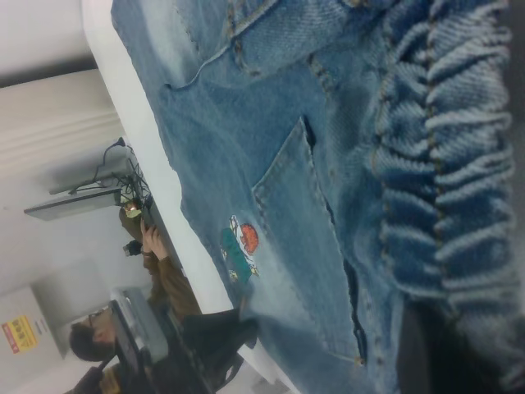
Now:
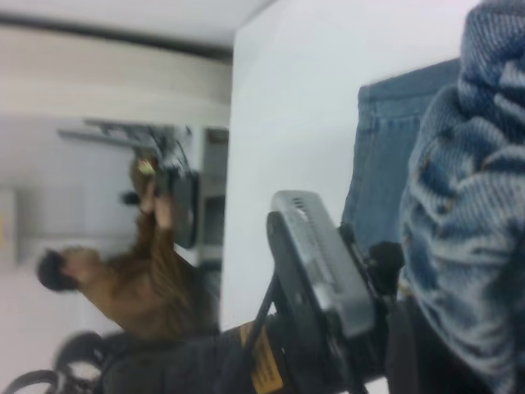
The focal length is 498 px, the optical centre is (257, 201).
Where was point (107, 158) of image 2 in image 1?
[97, 221]
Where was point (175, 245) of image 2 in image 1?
[179, 268]
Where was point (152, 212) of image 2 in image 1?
[150, 249]
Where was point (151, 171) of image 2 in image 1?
[137, 212]
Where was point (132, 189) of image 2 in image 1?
[132, 238]
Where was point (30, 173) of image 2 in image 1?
[35, 266]
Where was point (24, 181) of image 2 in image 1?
[33, 276]
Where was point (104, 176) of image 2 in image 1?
[103, 239]
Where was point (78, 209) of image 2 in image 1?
[93, 279]
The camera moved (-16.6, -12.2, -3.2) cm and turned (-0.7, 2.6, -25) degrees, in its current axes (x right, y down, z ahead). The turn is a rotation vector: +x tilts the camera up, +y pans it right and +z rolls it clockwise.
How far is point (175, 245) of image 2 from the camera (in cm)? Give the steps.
In image 1: (179, 268)
Lens distortion: small
Without the rotation = (179, 268) rotated by (0.7, -2.6, 25) degrees = (137, 218)
Disparity in x = 137 − 175 = -38 px
Pixels from centre = 137 − 257 = -120 px
Depth = (focal length × move right − pixels from centre × move ahead) / disparity = (498 × (-16.6) − (-120) × (-3.2)) / (-38) = (-8266.8 − 384) / (-38) = -8650.8 / (-38) = 227.7 cm
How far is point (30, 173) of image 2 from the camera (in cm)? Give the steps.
In image 1: (35, 266)
Lens distortion: small
Without the rotation = (35, 266) rotated by (0.7, -2.6, 25) degrees = (2, 154)
Disparity in x = 2 − 30 = -28 px
Pixels from centre = 2 − 257 = -255 px
Depth = (focal length × move right − pixels from centre × move ahead) / disparity = (498 × (-16.6) − (-255) × (-3.2)) / (-28) = (-8266.8 − 816) / (-28) = -9082.8 / (-28) = 324.4 cm
